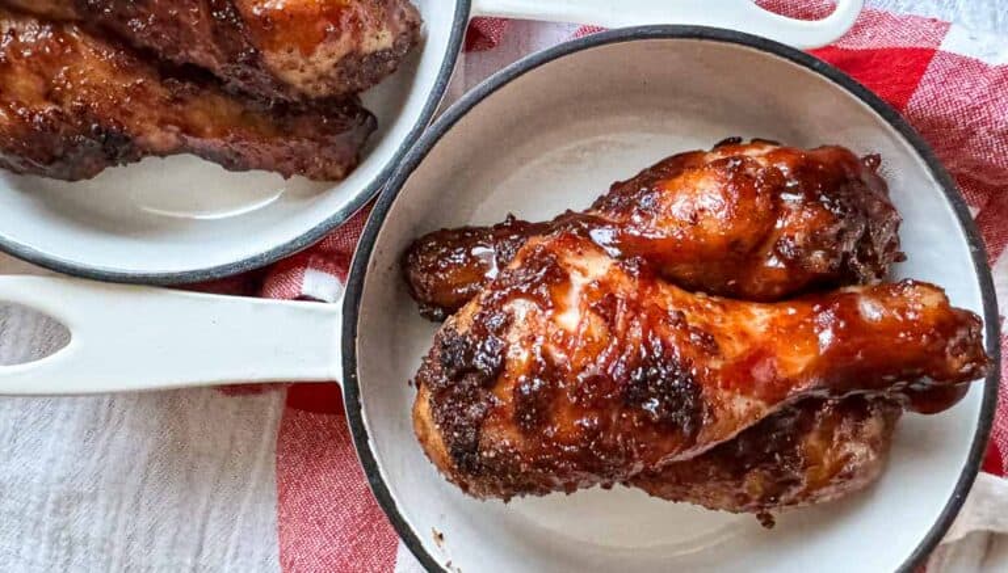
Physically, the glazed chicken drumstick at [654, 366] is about 13 cm in length.
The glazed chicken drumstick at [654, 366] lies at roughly 36 cm from the camera.
